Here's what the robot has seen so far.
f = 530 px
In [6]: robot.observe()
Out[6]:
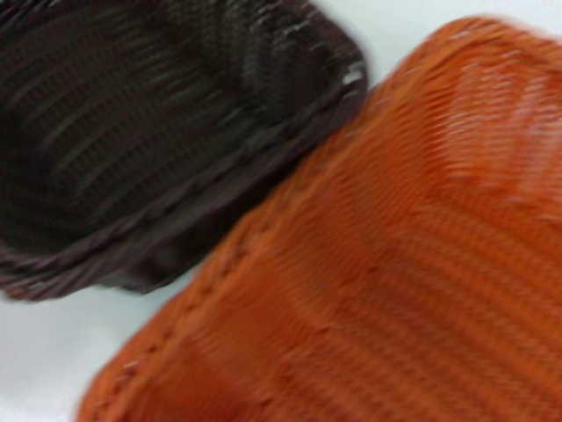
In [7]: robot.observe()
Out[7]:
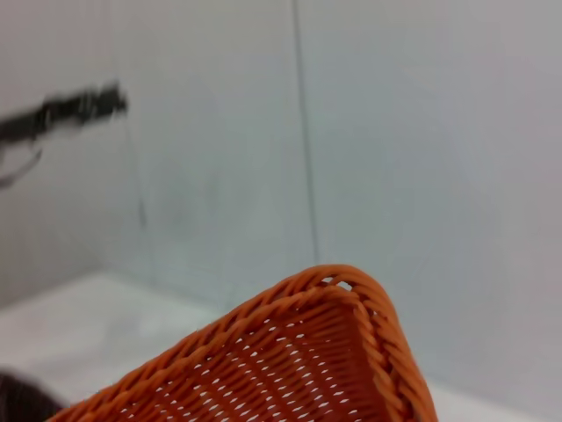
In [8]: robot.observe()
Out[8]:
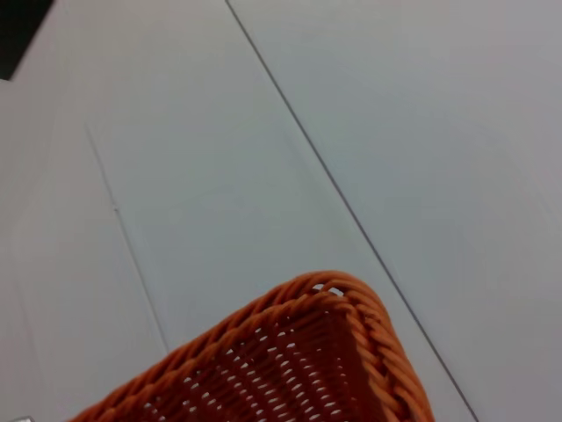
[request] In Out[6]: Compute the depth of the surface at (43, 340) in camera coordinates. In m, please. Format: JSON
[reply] {"estimate_m": 0.377}
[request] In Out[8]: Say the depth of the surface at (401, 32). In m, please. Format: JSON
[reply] {"estimate_m": 0.619}
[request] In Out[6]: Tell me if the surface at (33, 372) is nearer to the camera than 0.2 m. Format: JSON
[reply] {"estimate": false}
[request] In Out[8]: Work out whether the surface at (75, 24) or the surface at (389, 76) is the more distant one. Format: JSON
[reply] {"estimate": "surface at (75, 24)"}
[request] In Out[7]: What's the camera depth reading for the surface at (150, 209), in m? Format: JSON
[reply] {"estimate_m": 0.910}
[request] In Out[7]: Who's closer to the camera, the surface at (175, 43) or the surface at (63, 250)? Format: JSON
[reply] {"estimate": "surface at (175, 43)"}
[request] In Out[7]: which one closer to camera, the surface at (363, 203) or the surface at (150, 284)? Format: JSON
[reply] {"estimate": "surface at (363, 203)"}
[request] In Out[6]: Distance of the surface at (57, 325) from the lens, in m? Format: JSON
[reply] {"estimate_m": 0.382}
